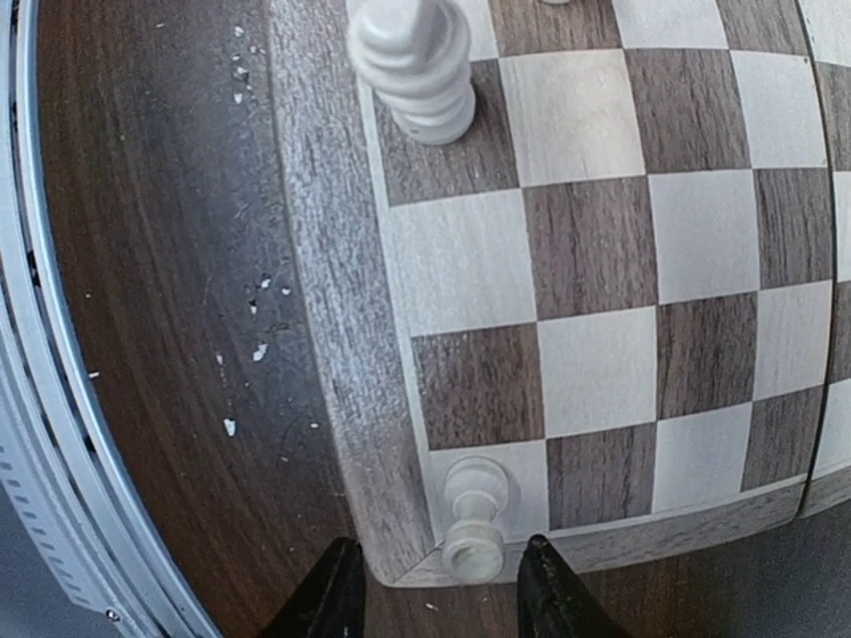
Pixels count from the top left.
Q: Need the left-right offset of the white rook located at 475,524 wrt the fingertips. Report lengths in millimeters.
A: right: 7 millimeters
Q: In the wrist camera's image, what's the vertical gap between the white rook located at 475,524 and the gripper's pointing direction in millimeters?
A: up: 11 millimeters
